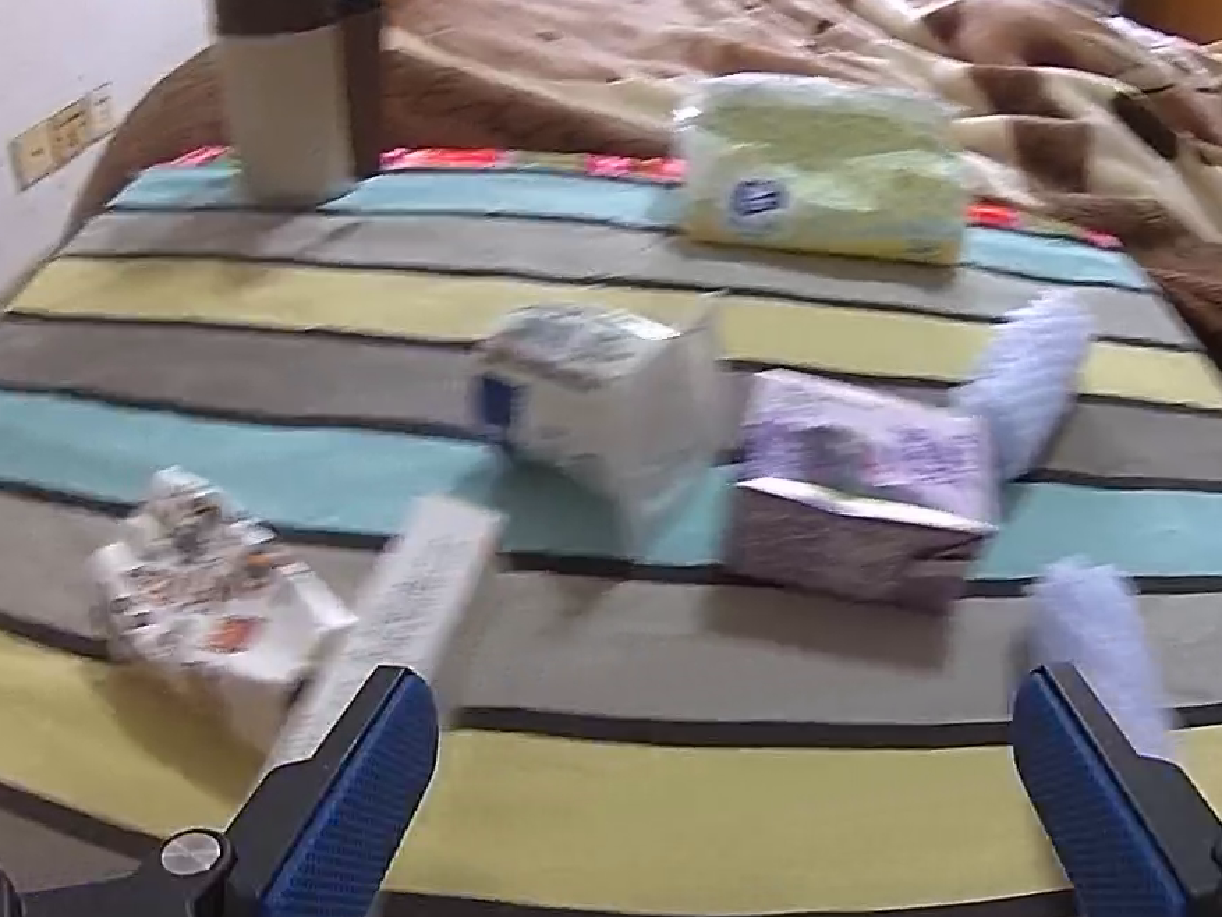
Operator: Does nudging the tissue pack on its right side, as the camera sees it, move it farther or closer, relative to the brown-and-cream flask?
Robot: closer
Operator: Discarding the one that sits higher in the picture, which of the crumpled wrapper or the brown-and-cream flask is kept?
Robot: the crumpled wrapper
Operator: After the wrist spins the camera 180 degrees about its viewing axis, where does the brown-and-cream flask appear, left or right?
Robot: right
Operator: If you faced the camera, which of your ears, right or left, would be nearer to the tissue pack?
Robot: left
